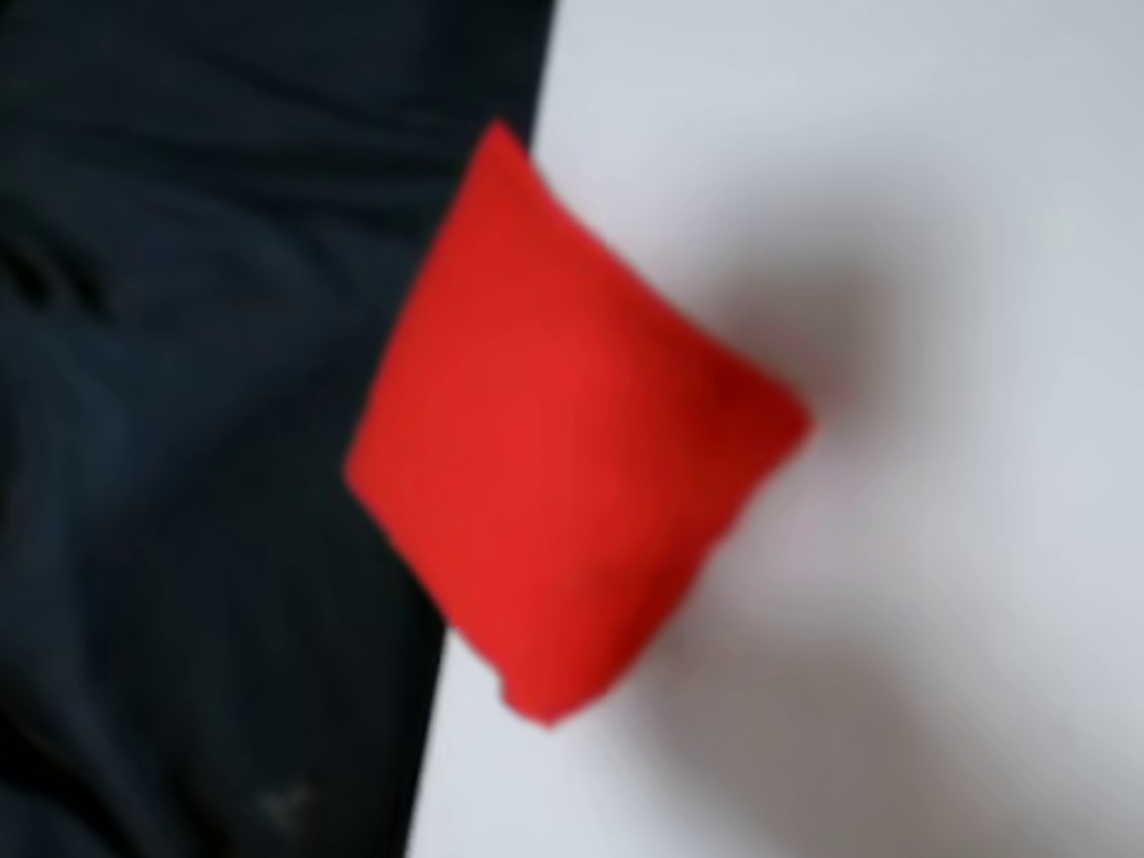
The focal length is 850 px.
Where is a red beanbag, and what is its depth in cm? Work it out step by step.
Position in the image: (561, 448)
Edges: (402, 318), (688, 584)
Apparent size = √((688 − 402)² + (584 − 318)²) = 391 px
Real size ≈ 9.5 cm
Depth = focal length × real size / apparent size = 850 × 9.5 / 391 = 20.7 cm
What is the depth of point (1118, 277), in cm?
14.5
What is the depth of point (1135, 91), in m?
0.14
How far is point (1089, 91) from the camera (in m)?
0.14
